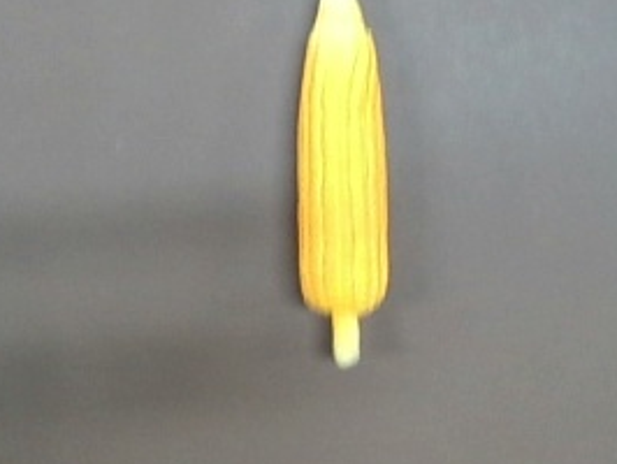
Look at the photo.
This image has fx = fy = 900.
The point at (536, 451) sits 20.6 inches from the camera.
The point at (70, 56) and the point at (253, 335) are 7.4 inches apart.
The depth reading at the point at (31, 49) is 19.6 inches.
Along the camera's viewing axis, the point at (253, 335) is 20.4 inches out.
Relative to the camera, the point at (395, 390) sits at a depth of 20.5 inches.
